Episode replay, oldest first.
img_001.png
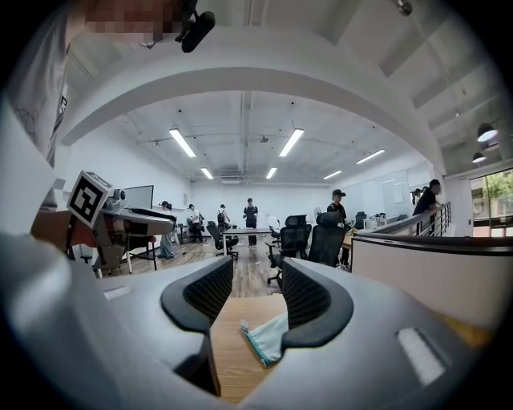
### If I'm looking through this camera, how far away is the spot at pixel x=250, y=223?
The camera sees the spot at pixel x=250, y=223 at a depth of 3.93 meters.

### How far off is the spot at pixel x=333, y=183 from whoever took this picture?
From the lens, the spot at pixel x=333, y=183 is about 5.84 meters away.

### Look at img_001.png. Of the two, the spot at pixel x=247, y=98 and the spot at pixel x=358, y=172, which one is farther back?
When the spot at pixel x=247, y=98 and the spot at pixel x=358, y=172 are compared by camera distance, the farther is the spot at pixel x=358, y=172.

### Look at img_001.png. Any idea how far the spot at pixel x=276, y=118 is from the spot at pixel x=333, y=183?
The distance separating the spot at pixel x=276, y=118 and the spot at pixel x=333, y=183 is roughly 4.88 meters.

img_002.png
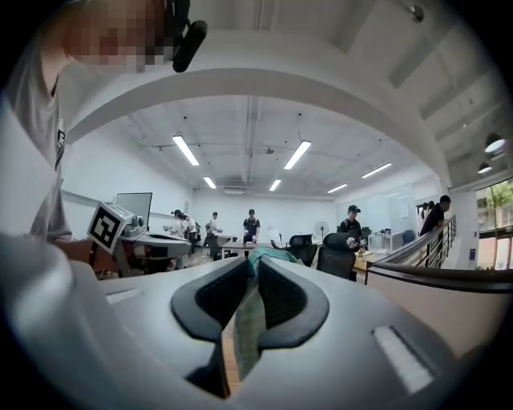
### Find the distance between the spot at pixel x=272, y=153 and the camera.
The distance between the lens and the spot at pixel x=272, y=153 is 2.65 meters.

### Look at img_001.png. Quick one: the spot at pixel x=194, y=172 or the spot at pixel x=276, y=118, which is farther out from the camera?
Comparing the spot at pixel x=194, y=172 and the spot at pixel x=276, y=118, the more distant object is the spot at pixel x=194, y=172.

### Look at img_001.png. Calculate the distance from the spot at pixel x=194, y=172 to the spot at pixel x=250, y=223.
The distance of the spot at pixel x=194, y=172 from the spot at pixel x=250, y=223 is about 3.89 meters.

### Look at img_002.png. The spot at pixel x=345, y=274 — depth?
The scene depth at the spot at pixel x=345, y=274 is 0.84 meters.

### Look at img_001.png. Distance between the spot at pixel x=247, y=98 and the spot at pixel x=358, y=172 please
The actual distance between the spot at pixel x=247, y=98 and the spot at pixel x=358, y=172 is close to 5.58 meters.

